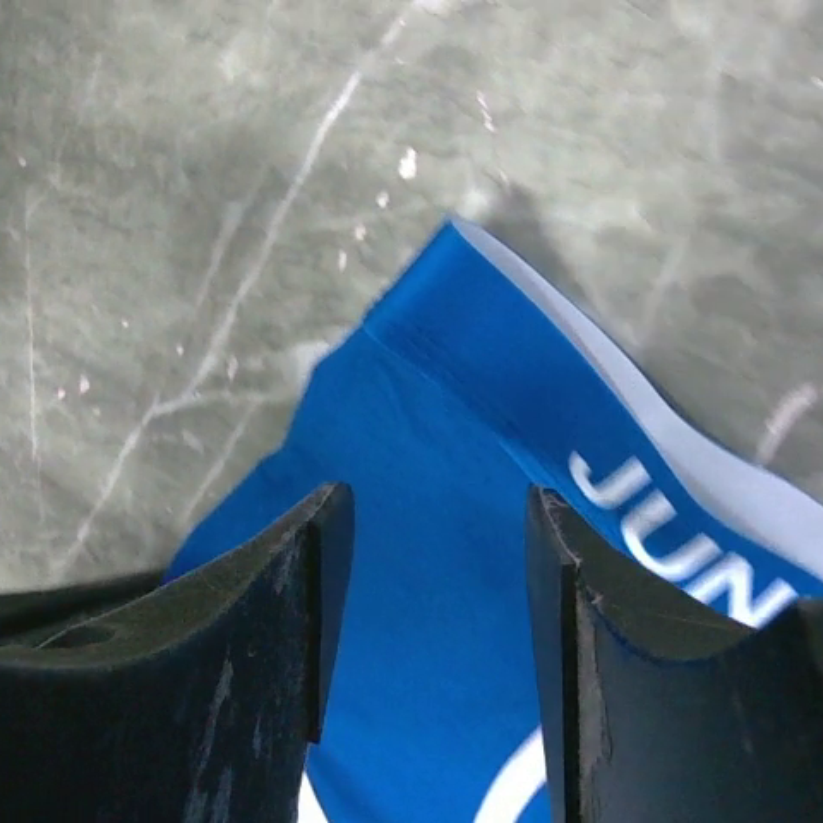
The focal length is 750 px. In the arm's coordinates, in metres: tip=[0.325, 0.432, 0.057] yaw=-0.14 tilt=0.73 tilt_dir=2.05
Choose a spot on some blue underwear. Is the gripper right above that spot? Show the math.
Blue underwear: at (456, 420)
Spot straight below the gripper: (510, 448)
Offset right in the picture ≈ -0.015 m
Offset up in the picture ≈ 0.005 m
Picture right, in the arm's axes = (cos(yaw), sin(yaw)) = (cos(-0.14), sin(-0.14)) = (0.990, -0.140)
Picture up, in the arm's axes = (-sin(yaw), cos(yaw)) = (0.140, 0.990)
Move = offset right · picture right + offset up · picture up = -0.015 · (0.990, -0.140) + 0.005 · (0.140, 0.990) = (-0.014, 0.007) m
Goal = tip + move = (0.325, 0.432) + (-0.014, 0.007) = (0.311, 0.439) m
Length of the move = √((-0.014)² + 0.007²) = 0.016 m
Lined up (within 0.02 m)? 0.016 < 0.02, so yes
